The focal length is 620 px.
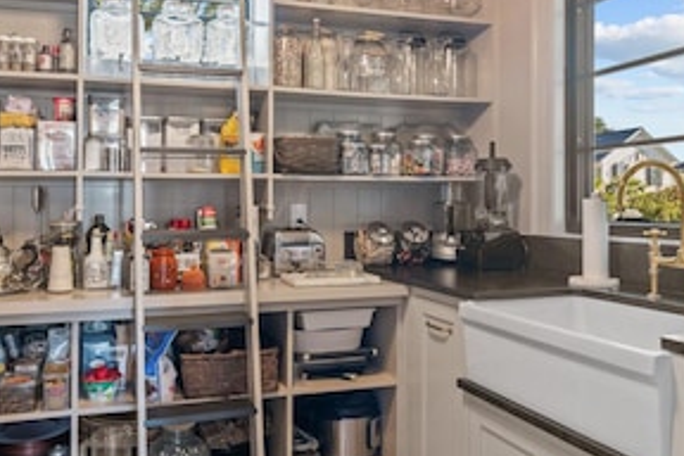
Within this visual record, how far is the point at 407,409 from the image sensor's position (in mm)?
2382

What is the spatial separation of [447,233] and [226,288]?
3.47ft

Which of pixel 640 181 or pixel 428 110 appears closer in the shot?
pixel 640 181

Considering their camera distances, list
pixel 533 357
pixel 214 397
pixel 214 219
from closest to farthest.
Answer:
pixel 533 357
pixel 214 397
pixel 214 219

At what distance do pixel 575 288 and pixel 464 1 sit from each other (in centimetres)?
151

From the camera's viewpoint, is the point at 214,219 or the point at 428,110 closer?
the point at 214,219

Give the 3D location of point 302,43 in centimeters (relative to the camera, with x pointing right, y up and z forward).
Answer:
(-18, 79, 265)

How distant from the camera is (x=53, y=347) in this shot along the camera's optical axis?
2066 mm

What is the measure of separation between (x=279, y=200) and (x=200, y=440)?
1.08 meters

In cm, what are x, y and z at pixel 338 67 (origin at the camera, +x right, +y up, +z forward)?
(-3, 70, 273)

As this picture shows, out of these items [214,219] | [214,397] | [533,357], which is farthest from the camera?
[214,219]

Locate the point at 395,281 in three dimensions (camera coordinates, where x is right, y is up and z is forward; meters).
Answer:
(0.20, -0.21, 2.43)

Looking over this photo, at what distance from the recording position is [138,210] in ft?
6.40

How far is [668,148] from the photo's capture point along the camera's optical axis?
2310 millimetres

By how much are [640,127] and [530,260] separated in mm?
678

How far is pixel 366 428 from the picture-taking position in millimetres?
2487

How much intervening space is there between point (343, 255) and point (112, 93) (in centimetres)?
125

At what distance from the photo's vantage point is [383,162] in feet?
9.13

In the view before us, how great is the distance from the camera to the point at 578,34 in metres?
2.65

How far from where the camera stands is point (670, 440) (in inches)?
51.9

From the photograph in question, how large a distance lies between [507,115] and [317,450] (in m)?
1.66

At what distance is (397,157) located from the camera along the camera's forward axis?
2.81m

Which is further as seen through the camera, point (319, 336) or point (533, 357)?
point (319, 336)
